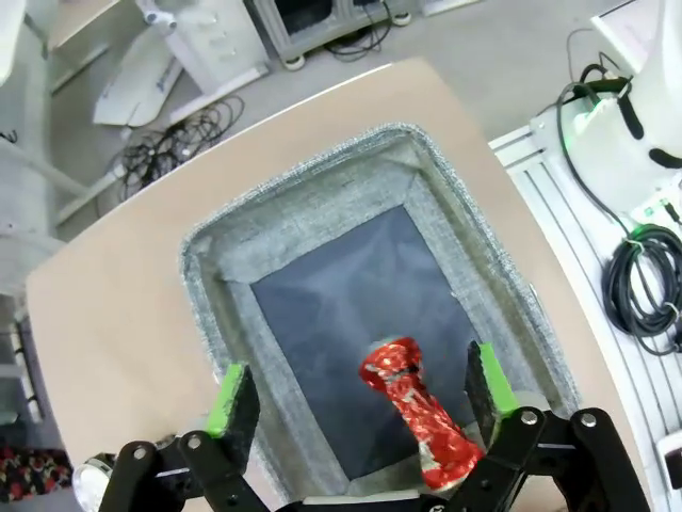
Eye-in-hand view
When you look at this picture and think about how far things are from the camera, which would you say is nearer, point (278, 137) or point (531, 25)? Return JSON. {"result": "point (278, 137)"}
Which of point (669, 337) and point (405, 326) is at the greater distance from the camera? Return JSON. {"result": "point (669, 337)"}
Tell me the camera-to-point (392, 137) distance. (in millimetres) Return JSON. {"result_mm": 300}
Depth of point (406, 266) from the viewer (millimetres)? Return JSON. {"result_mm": 340}
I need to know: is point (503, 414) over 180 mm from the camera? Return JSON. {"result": false}
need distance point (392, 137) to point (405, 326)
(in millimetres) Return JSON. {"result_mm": 160}
